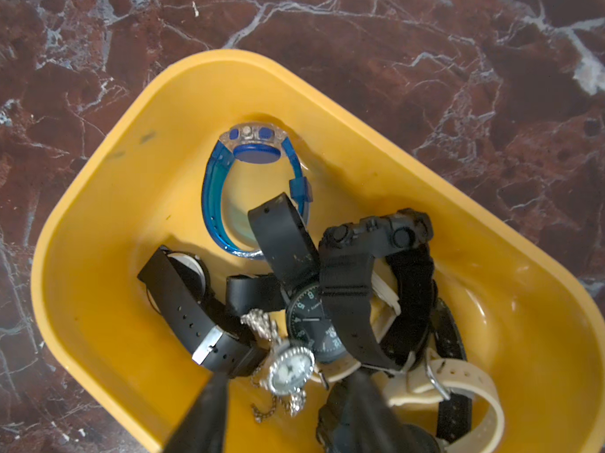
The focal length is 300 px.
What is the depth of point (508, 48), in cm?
20.8
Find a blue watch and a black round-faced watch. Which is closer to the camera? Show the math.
Blue watch: at (253, 142), depth ~ 17.3 cm
Black round-faced watch: at (286, 244), depth ~ 14.4 cm
Comparison: 14.4 < 17.3
Closer: black round-faced watch
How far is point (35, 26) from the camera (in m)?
0.232
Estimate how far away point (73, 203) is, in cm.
14.5
